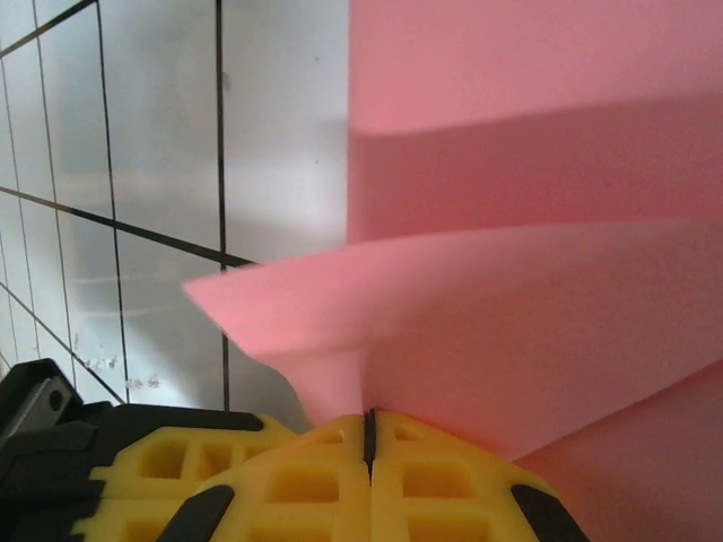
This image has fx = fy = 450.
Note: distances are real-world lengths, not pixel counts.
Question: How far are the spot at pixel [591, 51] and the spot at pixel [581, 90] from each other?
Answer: 6 mm

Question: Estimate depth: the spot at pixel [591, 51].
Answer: 69 mm

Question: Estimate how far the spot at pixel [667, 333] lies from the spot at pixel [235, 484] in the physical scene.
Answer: 68 mm

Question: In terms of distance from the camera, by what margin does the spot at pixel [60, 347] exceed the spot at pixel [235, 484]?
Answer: 259 mm

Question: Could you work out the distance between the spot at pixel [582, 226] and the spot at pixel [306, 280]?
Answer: 58 mm

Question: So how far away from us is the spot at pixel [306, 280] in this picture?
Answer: 103 mm

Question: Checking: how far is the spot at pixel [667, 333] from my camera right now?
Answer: 66 mm

